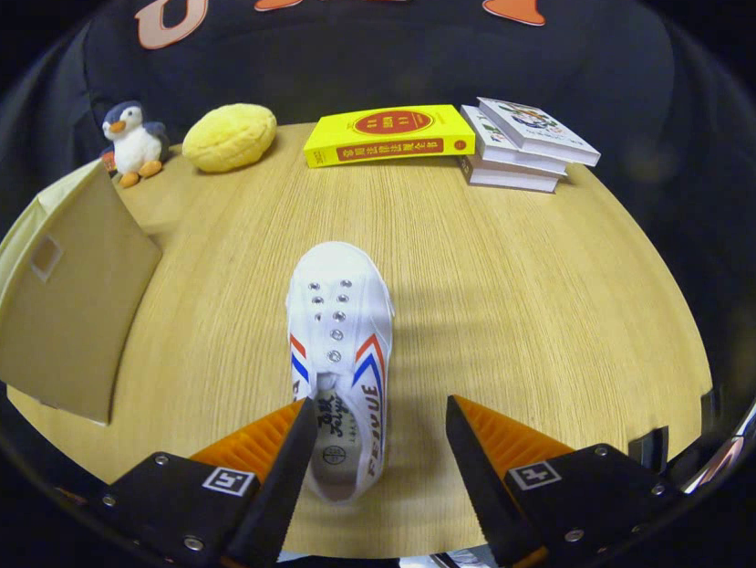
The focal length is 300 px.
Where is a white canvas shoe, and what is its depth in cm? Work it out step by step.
Location: (339, 345)
Edge pixels: (291, 375), (388, 370)
Size in pixels = √((388 − 291)² + (375 − 370)²) = 97 px
Real size ≈ 6.4 cm
Depth = focal length × real size / size in pixels = 300 × 6.4 / 97 = 19.8 cm
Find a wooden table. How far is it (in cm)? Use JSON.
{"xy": [513, 289], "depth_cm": 29.2}
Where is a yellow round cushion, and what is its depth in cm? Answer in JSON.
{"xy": [229, 136], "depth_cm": 37.9}
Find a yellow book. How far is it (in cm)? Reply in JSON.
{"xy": [390, 134], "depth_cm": 39.7}
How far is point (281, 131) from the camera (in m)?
0.529
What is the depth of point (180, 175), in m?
0.454
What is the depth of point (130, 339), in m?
0.251
